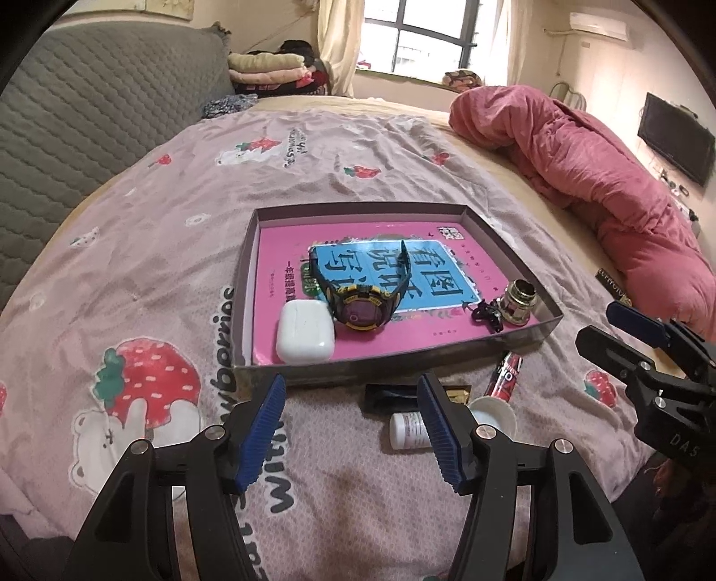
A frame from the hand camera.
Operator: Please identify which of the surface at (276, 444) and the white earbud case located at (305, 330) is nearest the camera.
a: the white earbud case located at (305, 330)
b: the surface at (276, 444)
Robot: b
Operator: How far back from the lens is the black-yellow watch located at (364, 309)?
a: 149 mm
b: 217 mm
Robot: b
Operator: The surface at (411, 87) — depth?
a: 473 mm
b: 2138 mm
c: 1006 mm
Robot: b
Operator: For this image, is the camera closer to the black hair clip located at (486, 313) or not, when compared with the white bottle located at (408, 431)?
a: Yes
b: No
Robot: b
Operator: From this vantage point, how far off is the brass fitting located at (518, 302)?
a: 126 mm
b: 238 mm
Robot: b
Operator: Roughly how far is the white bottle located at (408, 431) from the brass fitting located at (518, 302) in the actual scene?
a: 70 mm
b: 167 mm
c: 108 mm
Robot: b
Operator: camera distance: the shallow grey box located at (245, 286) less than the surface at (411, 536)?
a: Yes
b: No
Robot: b
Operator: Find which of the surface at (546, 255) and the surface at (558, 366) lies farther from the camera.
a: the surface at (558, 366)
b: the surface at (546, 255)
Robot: b
